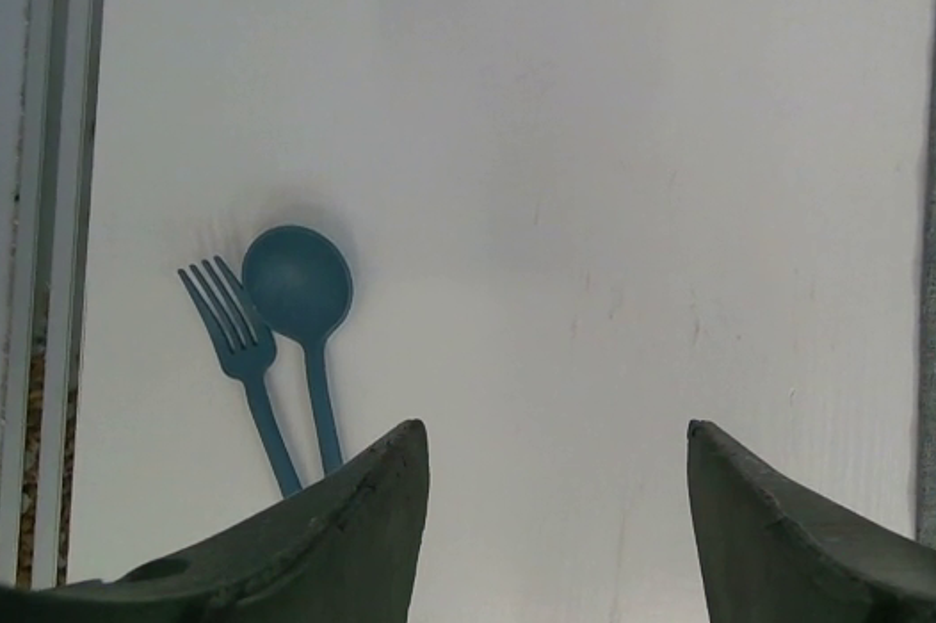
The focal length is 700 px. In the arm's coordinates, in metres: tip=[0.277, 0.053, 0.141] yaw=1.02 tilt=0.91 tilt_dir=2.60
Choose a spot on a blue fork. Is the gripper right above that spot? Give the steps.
Blue fork: pixel (242, 335)
Going straight down, the gripper lands at: (562, 411)
Gap right in the image ≈ -0.127 m
Gap up in the image ≈ 0.031 m
Image right, in the arm's axes = (cos(yaw), sin(yaw)) = (cos(1.02), sin(1.02)) = (0.523, 0.852)
Image up, in the arm's axes = (-sin(yaw), cos(yaw)) = (-0.852, 0.523)
Move = gap right × image right + gap up × image up = -0.127 × (0.523, 0.852) + 0.031 × (-0.852, 0.523) = (-0.093, -0.092) m
New position = tip + move = (0.277, 0.053) + (-0.093, -0.092) = (0.184, -0.039) m
Distance to move = √((-0.093)² + (-0.092)²) = 0.131 m
Lined up (within 0.02 m)? 0.131 ≥ 0.02, so no
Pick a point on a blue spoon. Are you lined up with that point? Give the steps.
Blue spoon: pixel (298, 276)
Going straight down, the gripper lands at: (562, 411)
Gap right in the image ≈ -0.101 m
Gap up in the image ≈ 0.053 m
Image right, in the arm's axes = (cos(yaw), sin(yaw)) = (cos(1.02), sin(1.02)) = (0.523, 0.852)
Image up, in the arm's axes = (-sin(yaw), cos(yaw)) = (-0.852, 0.523)
Move = gap right × image right + gap up × image up = -0.101 × (0.523, 0.852) + 0.053 × (-0.852, 0.523) = (-0.098, -0.058) m
New position = tip + move = (0.277, 0.053) + (-0.098, -0.058) = (0.179, -0.005) m
Distance to move = √((-0.098)² + (-0.058)²) = 0.114 m
Lined up (within 0.02 m)? 0.114 ≥ 0.02, so no
